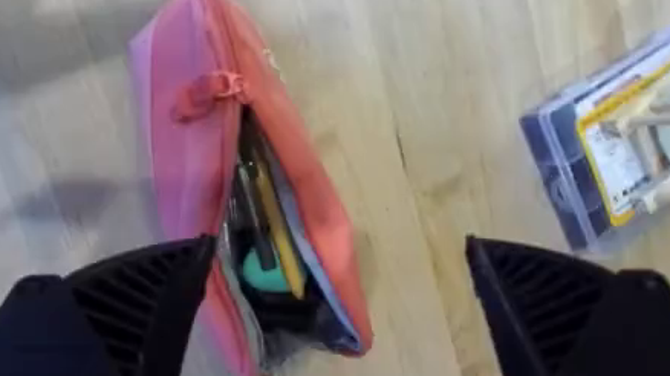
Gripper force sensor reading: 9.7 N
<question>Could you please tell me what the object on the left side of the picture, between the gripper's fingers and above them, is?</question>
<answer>It is a pink and coral zippered pouch.</answer>
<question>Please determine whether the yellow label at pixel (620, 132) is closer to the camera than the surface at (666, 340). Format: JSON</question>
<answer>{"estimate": false}</answer>
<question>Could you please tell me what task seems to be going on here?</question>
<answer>Handling a pencil case</answer>
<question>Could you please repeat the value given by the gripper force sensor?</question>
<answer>9.7 N</answer>
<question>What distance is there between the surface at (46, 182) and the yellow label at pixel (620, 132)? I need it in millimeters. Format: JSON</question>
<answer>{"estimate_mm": 393}</answer>
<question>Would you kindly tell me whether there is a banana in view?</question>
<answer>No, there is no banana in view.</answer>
